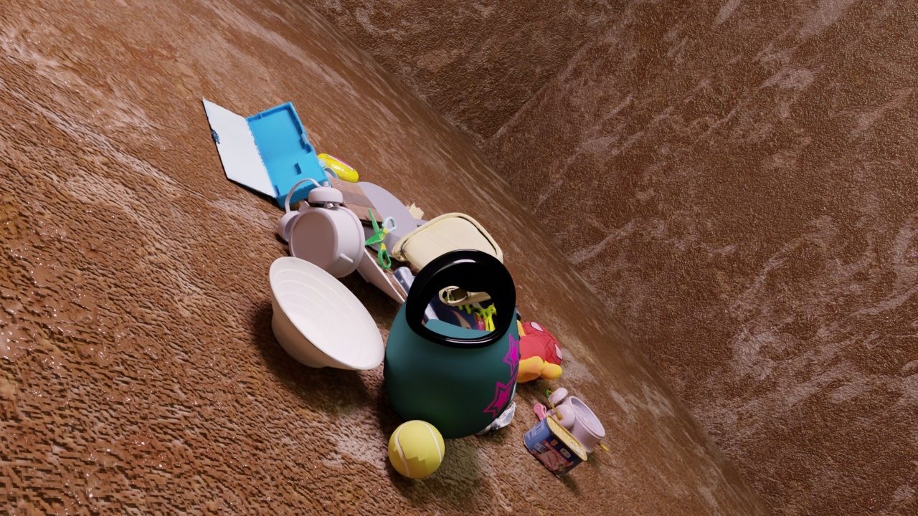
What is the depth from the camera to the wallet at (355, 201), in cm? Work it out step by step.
Edge pixels: (331, 176), (368, 225)
Physical size across the view ≈ 11.0 cm
Size in the image = √((368 - 331)² + (225 - 176)²) = 61 px
Focal length ≈ 660 px
Distance from the camera = focal length · physical size / size in the image = 660 · 11.0 / 61 = 119.0 cm
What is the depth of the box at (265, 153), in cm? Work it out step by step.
Edge pixels: (203, 100), (326, 180)
Physical size across the view ≈ 24.8 cm
Size in the image = √((326 - 203)² + (180 - 100)²) = 147 px
Distance from the camera = focal length · physical size / size in the image = 660 · 24.8 / 147 = 111.3 cm
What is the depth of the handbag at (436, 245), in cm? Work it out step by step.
Edge pixels: (412, 230), (489, 299)
Physical size across the view ≈ 19.3 cm
Size in the image = √((489 - 412)² + (299 - 230)²) = 103 px
Distance from the camera = focal length · physical size / size in the image = 660 · 19.3 / 103 = 123.7 cm
